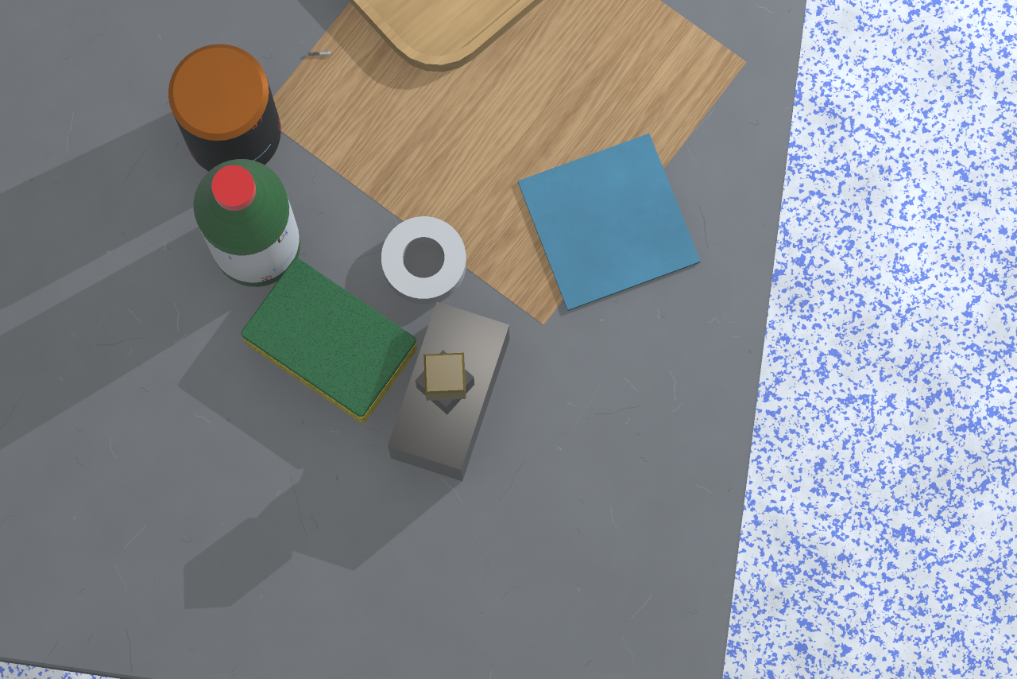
The camera depth at the can at (224, 106) is 1.9 m.
In this image, the depth of the surface at (503, 25) is roughly 2.0 m.
In this image, the depth of the tile at (609, 222) is roughly 2.0 m.
The distance from the camera to the surface at (371, 378) comes out to 1.9 m.
